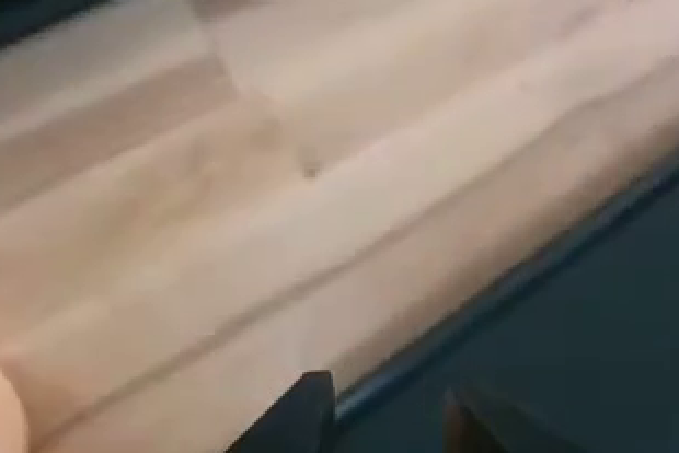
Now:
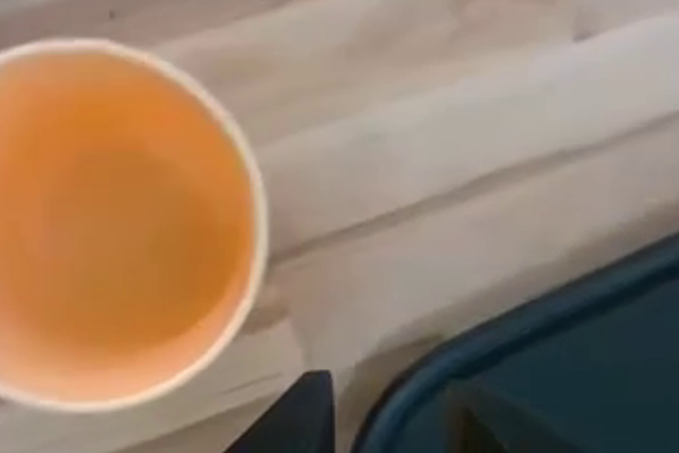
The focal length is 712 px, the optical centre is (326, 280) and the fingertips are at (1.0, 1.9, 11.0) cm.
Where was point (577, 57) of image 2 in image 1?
[313, 191]
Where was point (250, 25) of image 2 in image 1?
out of view
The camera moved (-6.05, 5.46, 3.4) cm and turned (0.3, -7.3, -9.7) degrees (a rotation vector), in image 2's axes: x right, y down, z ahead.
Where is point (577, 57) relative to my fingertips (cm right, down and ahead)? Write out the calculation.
Same point in image 1: (313, 191)
Lens distortion: small
Without the rotation = (313, 191) rotated by (-0.3, 7.3, 9.7) degrees = (419, 201)
Shift in x = 419 − 577 = -158 px
Pixels from centre = 419 − 326 = 93 px
Depth = (focal length × move right − pixels from centre × move ahead) ÷ shift = (712 × (-6.05) − 93 × 3.4) ÷ (-158) = (-4307.6 − 316.2) ÷ (-158) = -4623.8 ÷ (-158) = 29.3 cm
Right of the camera = (x − centre x) × depth ÷ focal length = (577 − 326) × 29.3 ÷ 712 = 10.3 cm
Down from the camera = (y − centre y) × depth ÷ focal length = (57 − 280) × 29.3 ÷ 712 = -9.2 cm
From the fingertips = (right, down, depth) − fingertips = (10.3, -9.2, 29.3) − (1.0, 1.9, 11.0) = (9.3, -11.1, 18.3) cm
Would the fingertips close on that exact spot? no
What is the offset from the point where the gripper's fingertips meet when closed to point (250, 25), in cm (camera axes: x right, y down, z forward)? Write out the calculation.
Same point in image 1: out of view, so can't triangulate
Depth by eye ≈ 26.1 cm
Right of the camera = (x − centre x) × depth ÷ focal length = (250 − 326) × 26.1 ÷ 712 = -2.8 cm
Down from the camera = (y − centre y) × depth ÷ focal length = (25 − 280) × 26.1 ÷ 712 = -9.3 cm
From the fingertips = (right, down, depth) − fingertips = (-2.8, -9.3, 26.1) − (1.0, 1.9, 11.0) = (-3.8, -11.2, 15.1) cm
Would the fingertips close on that exact spot? no
